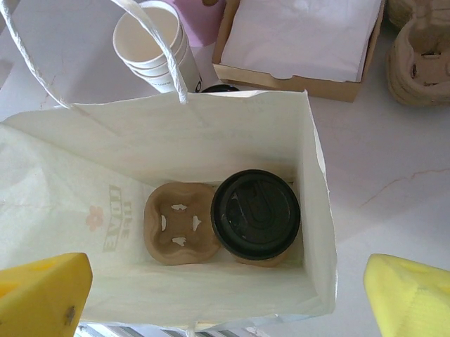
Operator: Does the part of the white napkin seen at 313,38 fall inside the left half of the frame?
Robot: no
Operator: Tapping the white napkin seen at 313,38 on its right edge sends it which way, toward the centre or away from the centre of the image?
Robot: toward the centre
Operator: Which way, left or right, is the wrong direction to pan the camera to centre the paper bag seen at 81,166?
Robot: right
